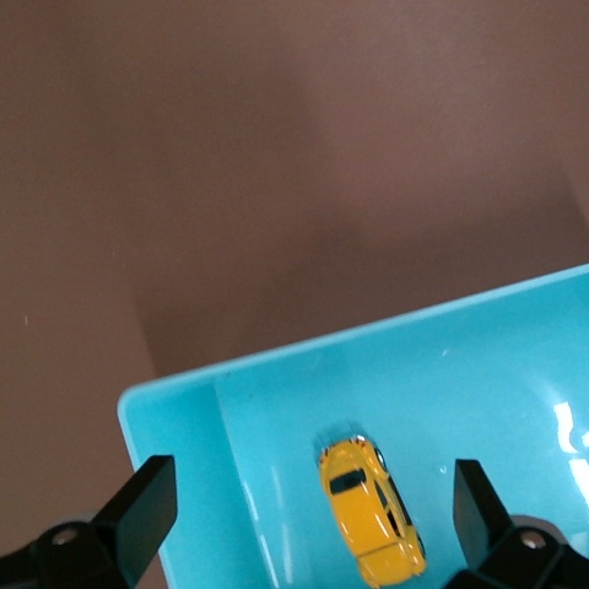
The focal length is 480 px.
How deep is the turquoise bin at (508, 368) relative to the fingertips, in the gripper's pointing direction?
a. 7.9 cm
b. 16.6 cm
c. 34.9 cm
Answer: b
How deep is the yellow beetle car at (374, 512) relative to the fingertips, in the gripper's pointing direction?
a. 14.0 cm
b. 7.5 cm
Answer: a
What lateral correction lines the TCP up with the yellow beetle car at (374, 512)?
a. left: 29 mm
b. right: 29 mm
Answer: b
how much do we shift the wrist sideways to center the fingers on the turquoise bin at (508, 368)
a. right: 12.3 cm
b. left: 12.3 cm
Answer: a
